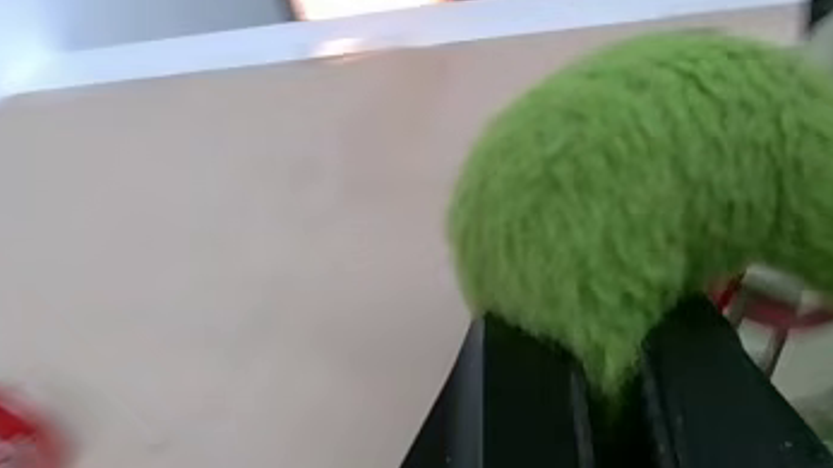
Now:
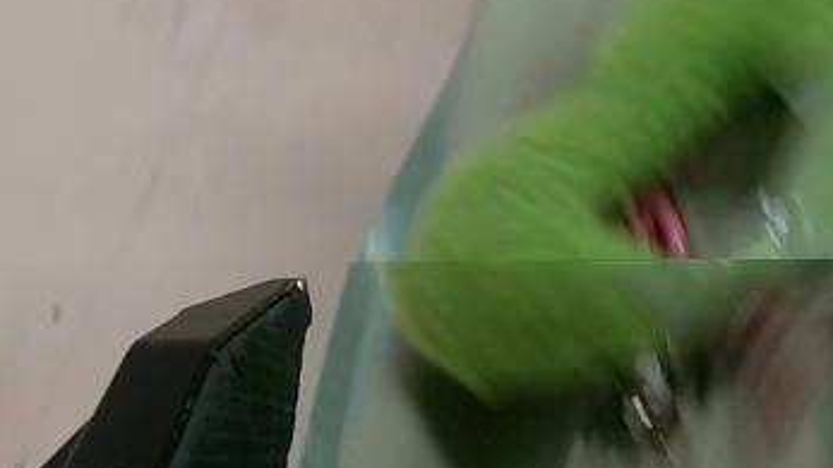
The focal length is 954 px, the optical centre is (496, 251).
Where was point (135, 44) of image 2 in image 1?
[264, 207]
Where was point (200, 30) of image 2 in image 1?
[323, 199]
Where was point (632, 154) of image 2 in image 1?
moved
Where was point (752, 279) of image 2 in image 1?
moved
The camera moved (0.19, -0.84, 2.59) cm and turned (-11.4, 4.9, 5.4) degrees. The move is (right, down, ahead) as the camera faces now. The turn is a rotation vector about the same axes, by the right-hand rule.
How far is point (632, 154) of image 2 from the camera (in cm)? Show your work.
Match in image 1: it moved, so can't triangulate
Depth by eye ~ 11.0 cm
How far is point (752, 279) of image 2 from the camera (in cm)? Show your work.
Match in image 1: it moved, so can't triangulate
Depth by eye ~ 10.1 cm
